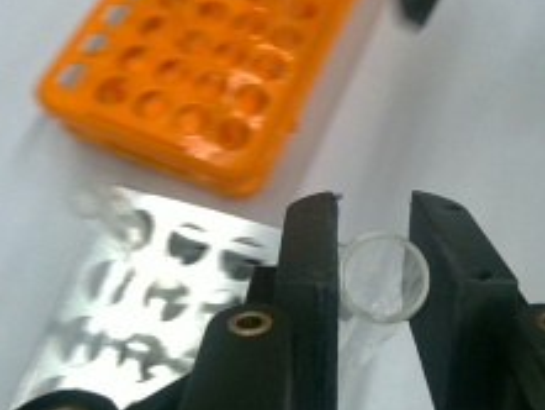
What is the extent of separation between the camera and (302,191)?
1.020ft

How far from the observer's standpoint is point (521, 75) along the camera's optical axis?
33.6 cm

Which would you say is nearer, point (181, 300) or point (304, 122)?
point (181, 300)

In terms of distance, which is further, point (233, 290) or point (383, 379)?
point (383, 379)

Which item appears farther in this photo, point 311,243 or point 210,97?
point 210,97

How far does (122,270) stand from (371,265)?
0.488 ft

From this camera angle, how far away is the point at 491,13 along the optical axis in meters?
0.356

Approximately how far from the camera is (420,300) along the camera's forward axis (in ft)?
0.285

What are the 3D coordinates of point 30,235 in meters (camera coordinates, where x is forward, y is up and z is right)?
(0.307, -0.017, -0.132)

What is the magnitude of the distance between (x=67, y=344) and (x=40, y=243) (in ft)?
0.371

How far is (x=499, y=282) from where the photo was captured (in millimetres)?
74

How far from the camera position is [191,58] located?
291 millimetres

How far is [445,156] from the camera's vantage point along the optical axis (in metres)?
0.315

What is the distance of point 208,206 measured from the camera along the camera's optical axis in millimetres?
309

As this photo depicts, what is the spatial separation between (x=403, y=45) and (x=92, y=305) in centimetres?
25.1

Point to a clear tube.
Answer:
(383, 280)

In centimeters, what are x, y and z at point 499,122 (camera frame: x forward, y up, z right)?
(32.3, 5.2, 14.2)
